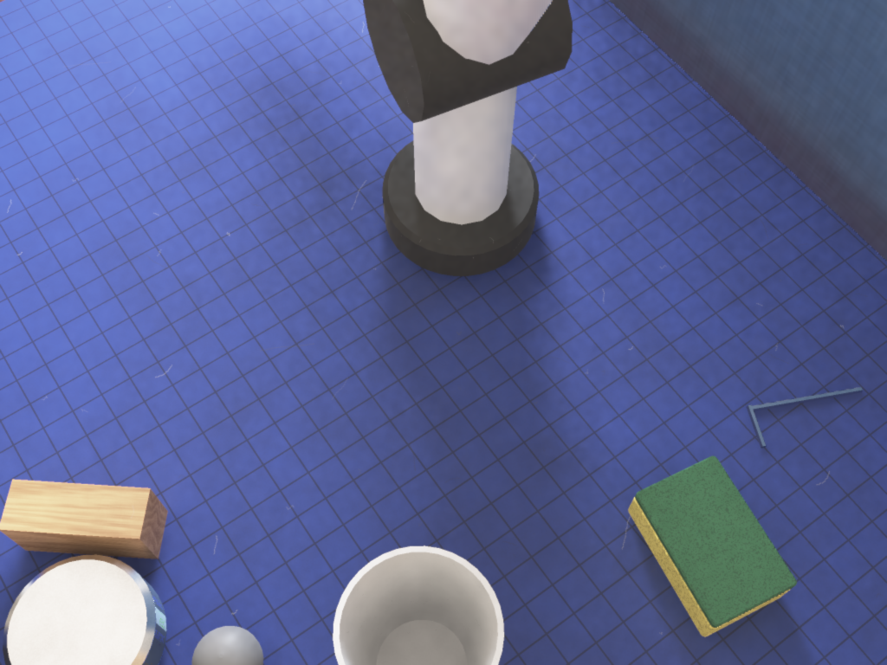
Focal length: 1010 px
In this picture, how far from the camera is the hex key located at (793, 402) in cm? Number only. 66.6
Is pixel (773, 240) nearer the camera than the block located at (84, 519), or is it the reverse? block located at (84, 519)
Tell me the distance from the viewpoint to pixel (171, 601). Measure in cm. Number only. 60.8
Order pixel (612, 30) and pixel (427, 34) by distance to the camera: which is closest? pixel (427, 34)
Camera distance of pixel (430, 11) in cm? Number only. 51.8
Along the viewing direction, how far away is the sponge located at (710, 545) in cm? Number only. 59.2
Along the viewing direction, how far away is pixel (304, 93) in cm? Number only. 79.2
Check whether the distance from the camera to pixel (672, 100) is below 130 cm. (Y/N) Y
